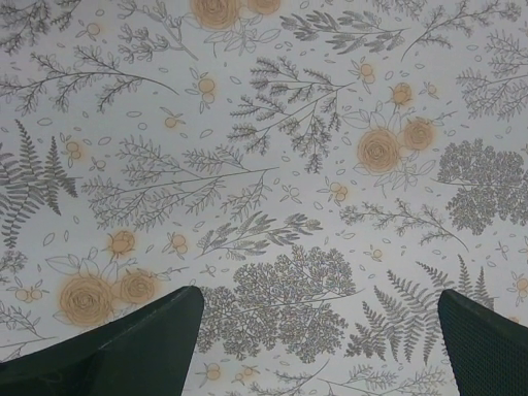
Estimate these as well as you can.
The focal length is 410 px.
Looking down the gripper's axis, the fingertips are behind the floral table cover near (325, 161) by 20 cm.
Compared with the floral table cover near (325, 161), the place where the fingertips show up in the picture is lower.
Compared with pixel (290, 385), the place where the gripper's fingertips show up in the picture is higher.
